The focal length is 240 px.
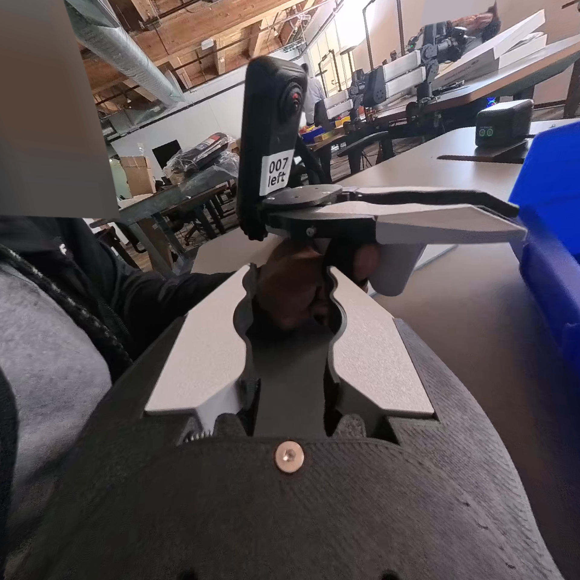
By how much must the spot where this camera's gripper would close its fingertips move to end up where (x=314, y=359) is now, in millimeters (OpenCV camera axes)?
(24, 78, 68)

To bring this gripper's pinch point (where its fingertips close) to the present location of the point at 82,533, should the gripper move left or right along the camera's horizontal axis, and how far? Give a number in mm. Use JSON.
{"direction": "left", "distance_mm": 33}

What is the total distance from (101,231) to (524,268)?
2443 millimetres

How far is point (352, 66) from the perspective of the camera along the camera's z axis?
489.5 cm

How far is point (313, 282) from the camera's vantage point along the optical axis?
18.5cm

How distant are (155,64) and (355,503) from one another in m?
6.45

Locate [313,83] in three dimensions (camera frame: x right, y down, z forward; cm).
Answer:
(20.1, -175.1, 206.1)

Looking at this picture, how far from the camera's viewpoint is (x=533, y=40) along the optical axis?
1.12 metres

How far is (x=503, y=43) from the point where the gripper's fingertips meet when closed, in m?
1.73

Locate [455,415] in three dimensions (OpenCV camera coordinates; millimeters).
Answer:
(43, 33, 63)

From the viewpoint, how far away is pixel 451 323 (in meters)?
0.20

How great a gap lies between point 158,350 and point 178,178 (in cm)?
200.0

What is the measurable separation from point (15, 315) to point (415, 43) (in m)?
1.96

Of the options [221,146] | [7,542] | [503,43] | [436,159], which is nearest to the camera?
[7,542]

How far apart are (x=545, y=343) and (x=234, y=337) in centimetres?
20.5

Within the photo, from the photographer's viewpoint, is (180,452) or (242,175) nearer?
(180,452)

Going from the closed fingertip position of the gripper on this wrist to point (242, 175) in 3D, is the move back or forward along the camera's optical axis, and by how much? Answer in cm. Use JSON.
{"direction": "forward", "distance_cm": 3.5}

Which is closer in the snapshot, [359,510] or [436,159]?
[359,510]

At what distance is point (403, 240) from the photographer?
129 mm

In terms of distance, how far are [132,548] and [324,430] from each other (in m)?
0.15

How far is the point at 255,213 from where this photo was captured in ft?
0.67

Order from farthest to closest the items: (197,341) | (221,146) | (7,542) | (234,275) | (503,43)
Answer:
(221,146)
(503,43)
(7,542)
(234,275)
(197,341)

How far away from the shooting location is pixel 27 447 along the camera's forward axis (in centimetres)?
14.6

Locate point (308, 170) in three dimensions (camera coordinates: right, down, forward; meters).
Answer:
(0.123, -0.796, 1.617)

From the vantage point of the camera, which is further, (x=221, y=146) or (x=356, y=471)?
(x=221, y=146)

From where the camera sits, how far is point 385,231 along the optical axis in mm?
130

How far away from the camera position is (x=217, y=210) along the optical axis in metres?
4.60
